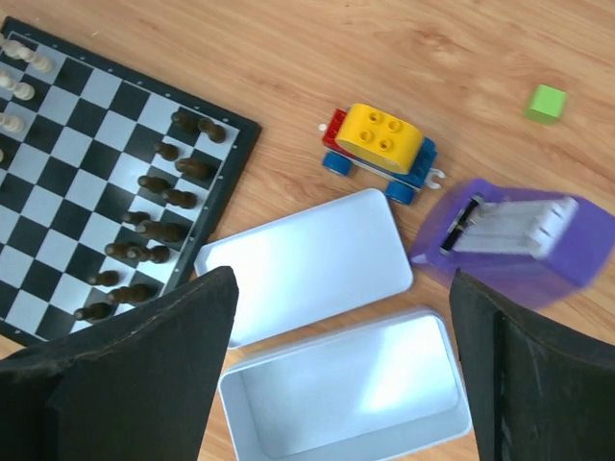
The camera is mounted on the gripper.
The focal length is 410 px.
| distance, fingertips to the toy car | 18.4 cm |
| the board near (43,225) from gripper fingertips | 38.0 cm |
| the white tray near (318,263) left or right of hand | left |
| left/right shift for the dark pawn near (177,197) | 15.2 cm to the left |
